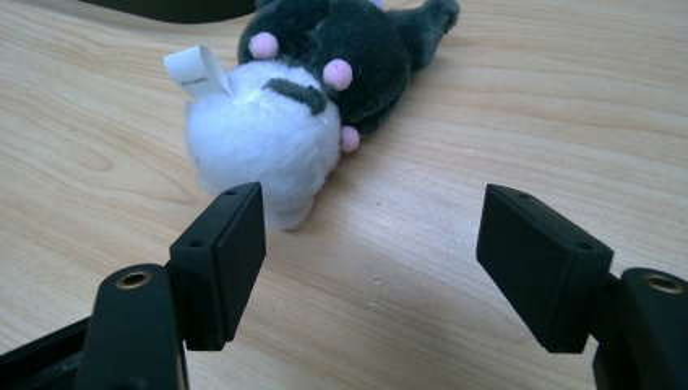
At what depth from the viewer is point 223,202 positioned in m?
0.08

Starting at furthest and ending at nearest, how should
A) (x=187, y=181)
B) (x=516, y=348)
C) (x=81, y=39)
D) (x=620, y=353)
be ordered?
(x=81, y=39), (x=187, y=181), (x=516, y=348), (x=620, y=353)

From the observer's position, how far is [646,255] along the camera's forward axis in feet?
0.43

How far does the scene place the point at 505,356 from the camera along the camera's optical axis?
0.391 feet

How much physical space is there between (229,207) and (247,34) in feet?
0.27

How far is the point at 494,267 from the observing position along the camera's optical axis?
9.2cm

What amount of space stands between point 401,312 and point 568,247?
0.237ft

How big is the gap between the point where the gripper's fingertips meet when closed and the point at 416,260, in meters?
0.04

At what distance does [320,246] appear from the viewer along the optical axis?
14.1 cm

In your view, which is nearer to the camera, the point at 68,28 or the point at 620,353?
the point at 620,353

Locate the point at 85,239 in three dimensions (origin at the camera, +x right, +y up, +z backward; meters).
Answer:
(-0.110, -0.019, -0.149)

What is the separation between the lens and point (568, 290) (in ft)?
0.22

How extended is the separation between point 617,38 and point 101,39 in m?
0.29

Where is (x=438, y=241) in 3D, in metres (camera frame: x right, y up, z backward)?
(0.038, -0.018, -0.139)

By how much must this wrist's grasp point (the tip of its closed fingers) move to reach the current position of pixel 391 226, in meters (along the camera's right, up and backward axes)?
(0.011, -0.006, -0.031)

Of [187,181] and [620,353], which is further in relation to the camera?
[187,181]

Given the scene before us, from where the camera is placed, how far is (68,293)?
0.14 meters

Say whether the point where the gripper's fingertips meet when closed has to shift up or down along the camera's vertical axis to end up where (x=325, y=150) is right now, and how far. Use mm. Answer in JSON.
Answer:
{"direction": "up", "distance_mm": 22}

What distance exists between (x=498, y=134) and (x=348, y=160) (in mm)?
70

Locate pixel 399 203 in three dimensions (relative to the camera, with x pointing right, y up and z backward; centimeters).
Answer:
(2.4, -0.4, -14.7)

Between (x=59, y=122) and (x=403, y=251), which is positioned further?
(x=59, y=122)

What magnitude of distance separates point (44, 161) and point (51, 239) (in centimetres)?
4.4

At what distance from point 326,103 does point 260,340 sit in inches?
3.45

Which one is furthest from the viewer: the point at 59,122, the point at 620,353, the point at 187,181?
the point at 59,122

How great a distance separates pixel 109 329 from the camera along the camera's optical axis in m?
0.05

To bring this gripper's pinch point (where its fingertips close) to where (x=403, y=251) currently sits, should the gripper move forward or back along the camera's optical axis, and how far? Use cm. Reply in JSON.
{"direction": "forward", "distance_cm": 2.6}

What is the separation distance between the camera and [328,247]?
0.14m
